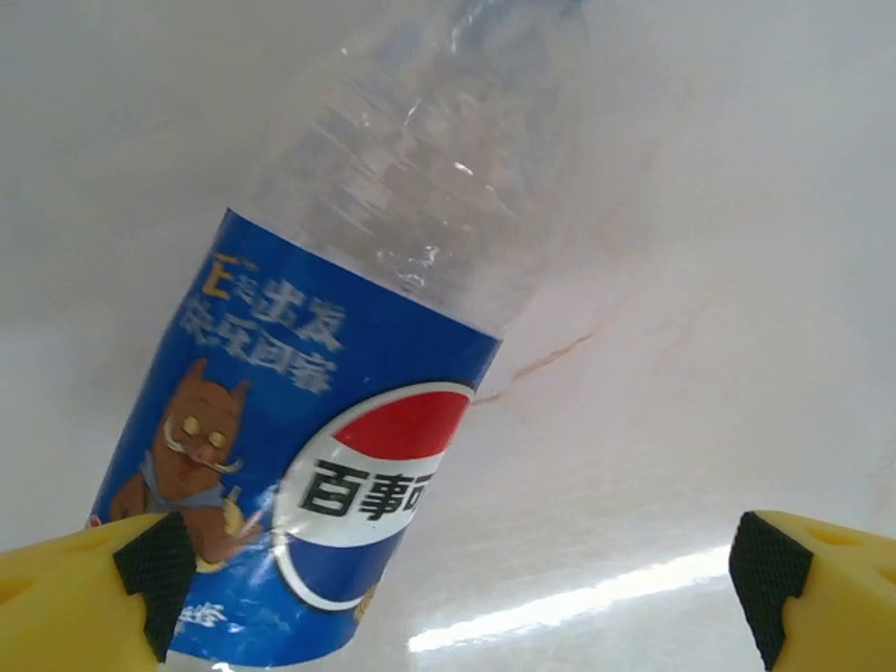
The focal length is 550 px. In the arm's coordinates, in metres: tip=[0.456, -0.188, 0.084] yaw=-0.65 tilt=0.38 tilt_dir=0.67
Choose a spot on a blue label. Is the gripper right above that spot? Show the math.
Blue label: at (303, 402)
Where the gripper would land: (435, 442)
Error right in the image ~ -0.026 m
Error up in the image ~ 0.024 m
Image right, in the arm's axes = (cos(yaw), sin(yaw)) = (cos(-0.65), sin(-0.65)) = (0.796, -0.605)
Image up, in the arm's axes = (-sin(yaw), cos(yaw)) = (0.605, 0.796)
Move = error right * image right + error up * image up = -0.026 * (0.796, -0.605) + 0.024 * (0.605, 0.796) = (-0.006, 0.035) m
New position = tip + move = (0.456, -0.188) + (-0.006, 0.035) = (0.450, -0.153) m
Distance to move = sqrt((-0.006)**2 + 0.035**2) = 0.036 m
Lined up (within 0.02 m)? 0.036 >= 0.02, so no
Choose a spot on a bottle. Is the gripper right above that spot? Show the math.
Bottle: at (328, 346)
Where the gripper would land: (435, 442)
Error right in the image ~ -0.021 m
Error up in the image ~ 0.034 m
Image right, in the arm's axes = (cos(yaw), sin(yaw)) = (cos(-0.65), sin(-0.65)) = (0.796, -0.605)
Image up, in the arm's axes = (-sin(yaw), cos(yaw)) = (0.605, 0.796)
Move = error right * image right + error up * image up = -0.021 * (0.796, -0.605) + 0.034 * (0.605, 0.796) = (0.004, 0.040) m
New position = tip + move = (0.456, -0.188) + (0.004, 0.040) = (0.460, -0.148) m
Distance to move = sqrt(0.004**2 + 0.040**2) = 0.040 m
Lined up (within 0.02 m)? 0.040 >= 0.02, so no
